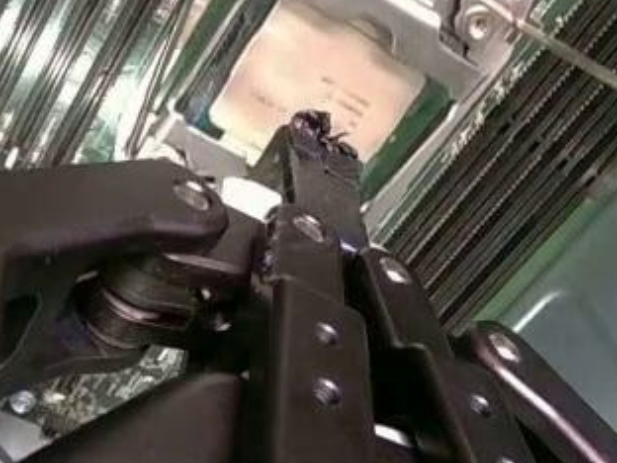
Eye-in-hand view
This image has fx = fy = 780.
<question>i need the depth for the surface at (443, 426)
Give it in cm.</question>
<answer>9.2 cm</answer>
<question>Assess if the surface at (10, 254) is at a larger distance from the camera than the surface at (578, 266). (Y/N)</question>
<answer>N</answer>
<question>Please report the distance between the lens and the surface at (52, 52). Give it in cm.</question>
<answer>18.3 cm</answer>
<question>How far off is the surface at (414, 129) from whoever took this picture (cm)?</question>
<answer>20.5 cm</answer>
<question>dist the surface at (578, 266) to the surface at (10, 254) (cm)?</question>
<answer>18.2 cm</answer>
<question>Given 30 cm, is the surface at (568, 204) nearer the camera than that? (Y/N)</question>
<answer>Y</answer>
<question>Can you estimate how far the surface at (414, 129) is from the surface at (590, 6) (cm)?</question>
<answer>5.1 cm</answer>
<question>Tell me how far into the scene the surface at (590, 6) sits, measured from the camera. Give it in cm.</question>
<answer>19.4 cm</answer>
